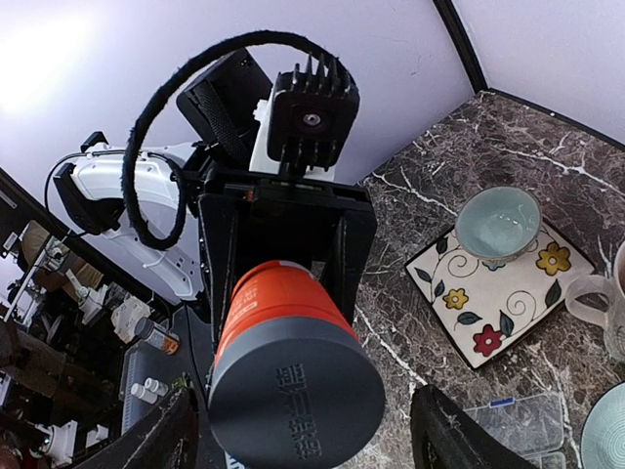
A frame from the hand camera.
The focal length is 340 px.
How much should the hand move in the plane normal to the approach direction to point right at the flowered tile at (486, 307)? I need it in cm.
To line the gripper up with the flowered tile at (486, 307) in its own frame, it should move 23.6 cm to the right and 16.1 cm down.

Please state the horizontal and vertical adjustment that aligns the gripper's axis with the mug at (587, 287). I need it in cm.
The sideways and vertical offset from the gripper's axis to the mug at (587, 287) is 25.0 cm to the right and 4.9 cm down.

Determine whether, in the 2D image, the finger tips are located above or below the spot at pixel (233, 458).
In the 2D image, the finger tips are above the spot at pixel (233, 458).

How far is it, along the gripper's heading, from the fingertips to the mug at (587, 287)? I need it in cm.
For the fingertips to be even with the mug at (587, 287), the arm must advance 11.7 cm.

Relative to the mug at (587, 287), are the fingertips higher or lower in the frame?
In the frame, the fingertips appear lower than the mug at (587, 287).

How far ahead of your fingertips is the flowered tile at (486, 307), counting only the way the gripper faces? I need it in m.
Only counting the approach direction, the flowered tile at (486, 307) is forward of the fingertip plane by 0.244 m.

